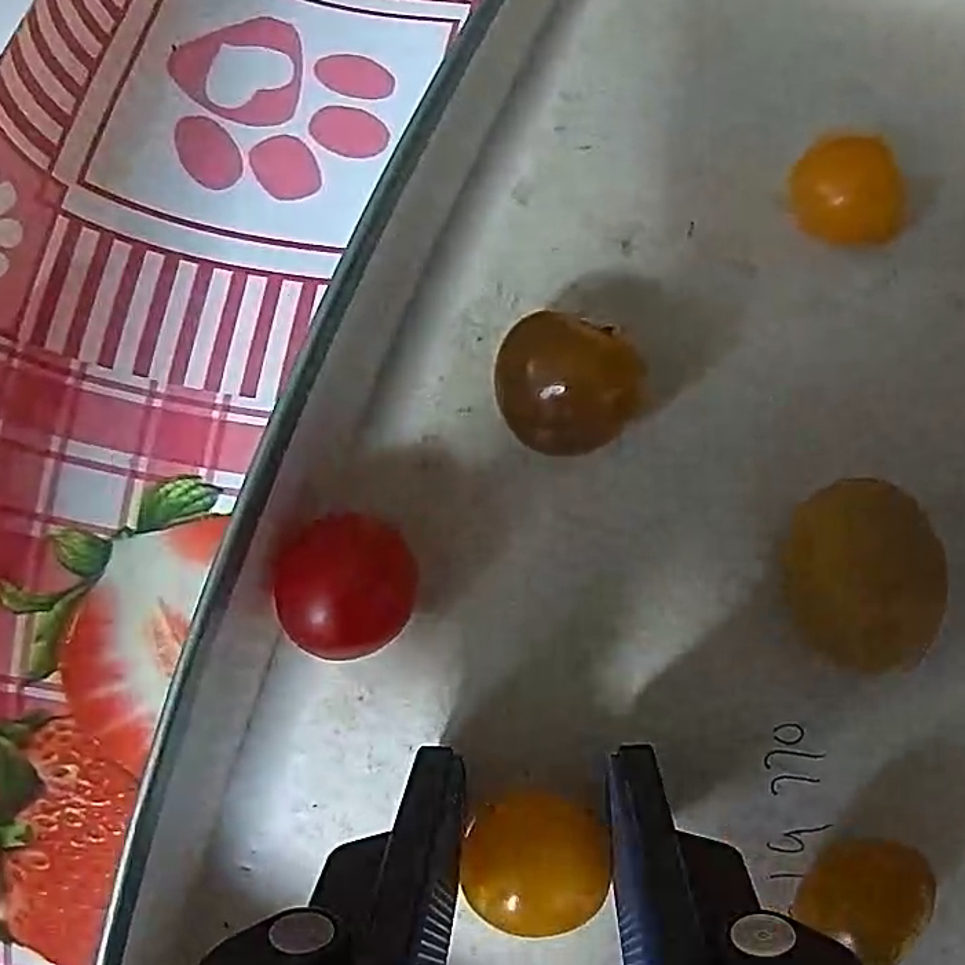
Can you estimate how wide the red cherry tomato at pixel (343, 578) actually is? about 2.1 cm
How far back from the lens is the yellow cherry tomato at pixel (534, 852)? about 11.6 cm
